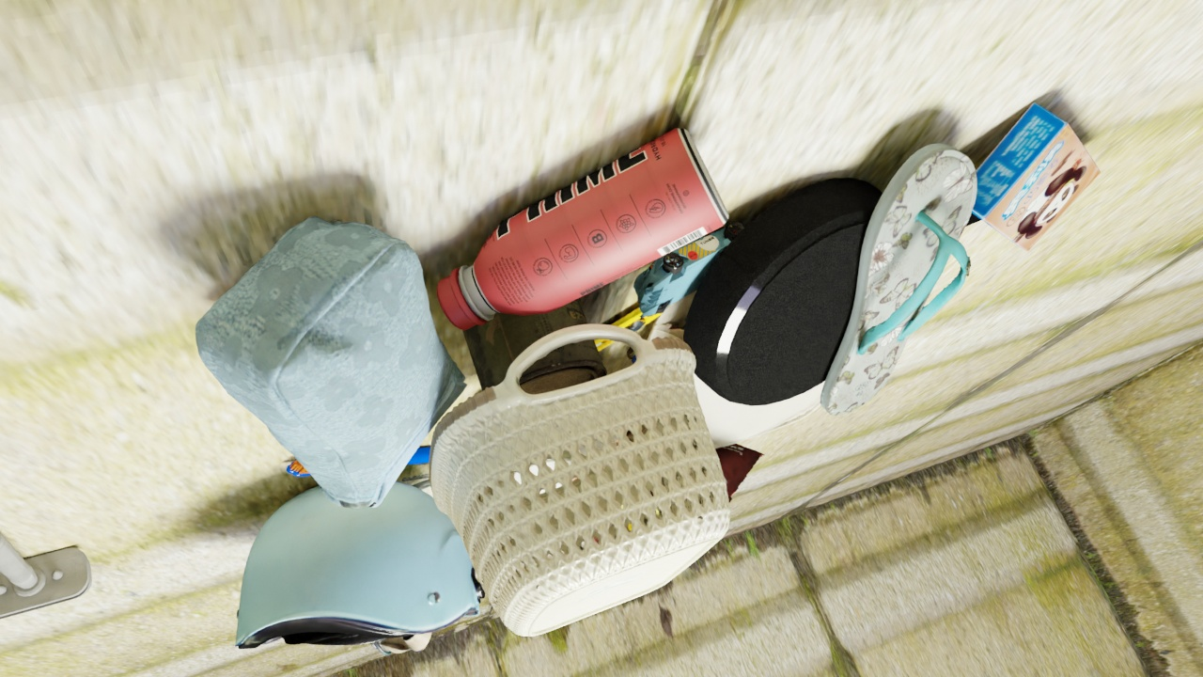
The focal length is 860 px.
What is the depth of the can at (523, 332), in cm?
62.6
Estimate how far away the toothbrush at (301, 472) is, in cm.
82.3
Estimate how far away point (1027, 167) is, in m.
0.678
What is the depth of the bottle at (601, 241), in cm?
51.3
